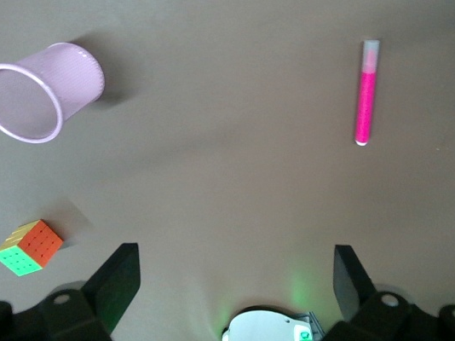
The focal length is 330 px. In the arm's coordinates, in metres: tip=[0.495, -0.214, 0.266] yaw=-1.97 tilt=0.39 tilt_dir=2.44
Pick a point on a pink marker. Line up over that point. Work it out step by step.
Pink marker: at (367, 85)
Going straight down, the gripper lands at: (274, 91)
Gap right in the picture: about 0.108 m
Gap up in the picture: about 0.011 m
Picture right, in the arm's axes = (cos(yaw), sin(yaw)) = (cos(-1.97), sin(-1.97)) = (-0.389, -0.921)
Picture up, in the arm's axes = (-sin(yaw), cos(yaw)) = (0.921, -0.389)
Move = gap right * picture right + gap up * picture up = 0.108 * (-0.389, -0.921) + 0.011 * (0.921, -0.389) = (-0.032, -0.104) m
Goal = tip + move = (0.495, -0.214) + (-0.032, -0.104) = (0.463, -0.318) m
Length of the move = sqrt((-0.032)^2 + (-0.104)^2) = 0.109 m
Lined up before moving (within 0.02 m)? 0.109 >= 0.02, so no
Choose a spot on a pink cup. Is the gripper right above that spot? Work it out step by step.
Pink cup: at (30, 95)
Going straight down, the gripper lands at: (274, 91)
Gap right in the picture: about -0.294 m
Gap up in the picture: about 0.005 m
Picture right, in the arm's axes = (cos(yaw), sin(yaw)) = (cos(-1.97), sin(-1.97)) = (-0.389, -0.921)
Picture up, in the arm's axes = (-sin(yaw), cos(yaw)) = (0.921, -0.389)
Move = gap right * picture right + gap up * picture up = -0.294 * (-0.389, -0.921) + 0.005 * (0.921, -0.389) = (0.119, 0.269) m
Goal = tip + move = (0.495, -0.214) + (0.119, 0.269) = (0.614, 0.055) m
Length of the move = sqrt(0.119^2 + 0.269^2) = 0.294 m
Lined up (within 0.02 m)? 0.294 >= 0.02, so no
